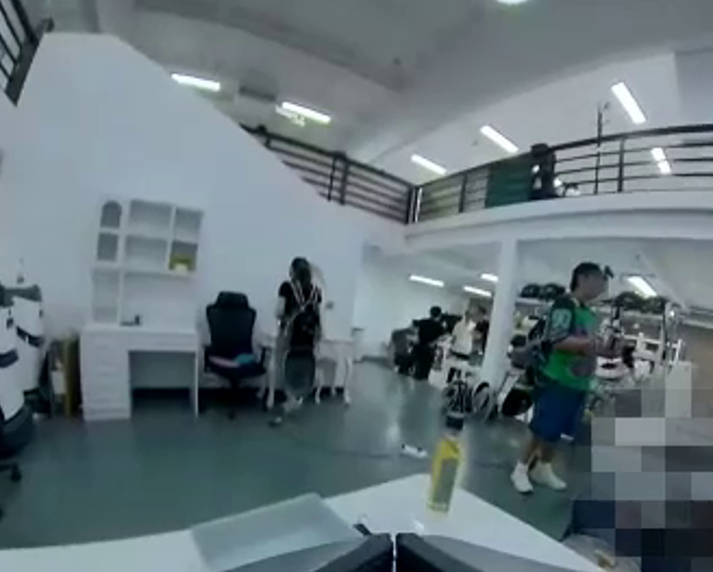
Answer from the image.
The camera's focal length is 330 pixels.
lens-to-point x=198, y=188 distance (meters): 3.2
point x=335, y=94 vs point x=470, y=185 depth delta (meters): 2.1
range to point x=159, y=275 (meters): 3.0
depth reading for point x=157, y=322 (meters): 3.0
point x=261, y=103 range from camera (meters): 7.3
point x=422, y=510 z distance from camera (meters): 0.5
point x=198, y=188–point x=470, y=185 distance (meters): 4.0
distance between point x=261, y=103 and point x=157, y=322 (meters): 6.3
